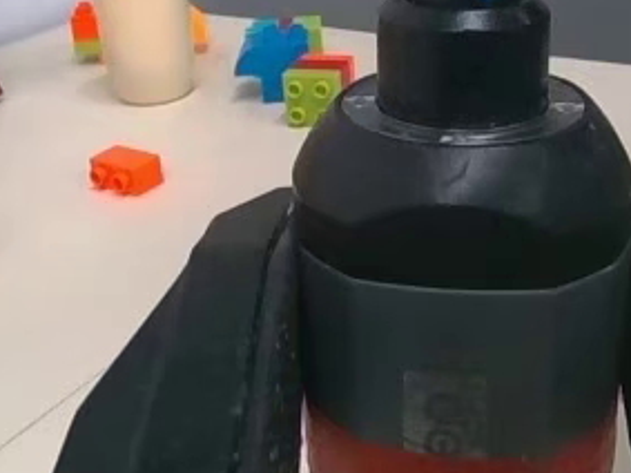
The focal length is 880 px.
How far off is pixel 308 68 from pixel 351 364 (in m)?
0.435

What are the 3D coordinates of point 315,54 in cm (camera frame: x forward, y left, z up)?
(53.6, 0.0, 11.2)

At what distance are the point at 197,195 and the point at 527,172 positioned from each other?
0.378 m

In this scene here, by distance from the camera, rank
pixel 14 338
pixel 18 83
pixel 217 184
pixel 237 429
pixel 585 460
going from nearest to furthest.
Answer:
1. pixel 237 429
2. pixel 585 460
3. pixel 14 338
4. pixel 217 184
5. pixel 18 83

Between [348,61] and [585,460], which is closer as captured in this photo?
[585,460]

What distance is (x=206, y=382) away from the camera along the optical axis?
0.223ft

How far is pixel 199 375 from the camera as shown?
6.8 cm

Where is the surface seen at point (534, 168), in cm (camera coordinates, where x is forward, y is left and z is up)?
(7.4, -1.9, 0.6)

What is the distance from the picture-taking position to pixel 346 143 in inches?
3.15

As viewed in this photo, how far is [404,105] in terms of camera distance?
80 mm

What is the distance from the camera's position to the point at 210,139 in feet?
1.665

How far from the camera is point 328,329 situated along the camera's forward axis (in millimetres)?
84

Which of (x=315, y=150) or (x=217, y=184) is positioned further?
(x=217, y=184)

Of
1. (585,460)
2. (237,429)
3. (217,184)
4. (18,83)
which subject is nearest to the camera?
(237,429)

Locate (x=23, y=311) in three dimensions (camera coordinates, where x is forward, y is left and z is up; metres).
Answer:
(0.358, 0.114, -0.029)

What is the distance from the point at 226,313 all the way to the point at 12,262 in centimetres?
34.5

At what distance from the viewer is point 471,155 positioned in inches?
2.94

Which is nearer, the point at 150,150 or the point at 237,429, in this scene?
the point at 237,429

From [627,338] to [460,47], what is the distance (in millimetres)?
35

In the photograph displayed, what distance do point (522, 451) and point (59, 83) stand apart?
59.5cm

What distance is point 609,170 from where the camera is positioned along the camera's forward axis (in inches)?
3.04

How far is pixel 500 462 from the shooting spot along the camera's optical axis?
0.083 meters
